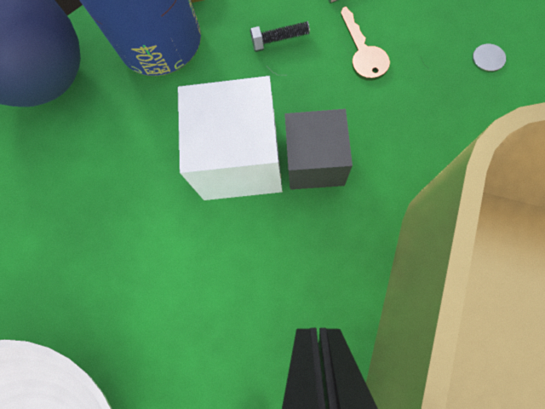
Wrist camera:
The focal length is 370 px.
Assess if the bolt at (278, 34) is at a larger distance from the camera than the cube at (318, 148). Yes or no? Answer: Yes
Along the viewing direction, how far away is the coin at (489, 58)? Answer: 217 mm
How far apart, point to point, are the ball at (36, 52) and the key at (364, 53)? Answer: 178 mm
